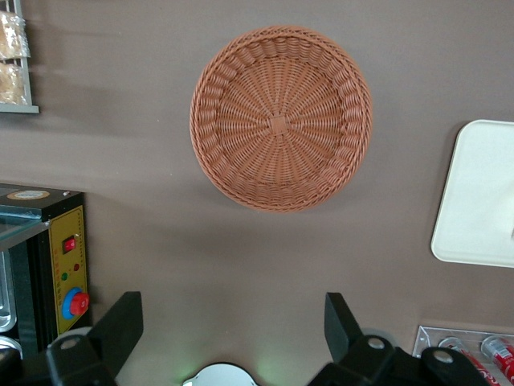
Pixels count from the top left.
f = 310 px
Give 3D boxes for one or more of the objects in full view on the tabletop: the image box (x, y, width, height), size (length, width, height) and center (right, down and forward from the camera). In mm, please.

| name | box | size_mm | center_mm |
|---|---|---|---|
| round wicker basket | [190, 26, 182, 186] | [283, 281, 58] | [41, -115, 527] |

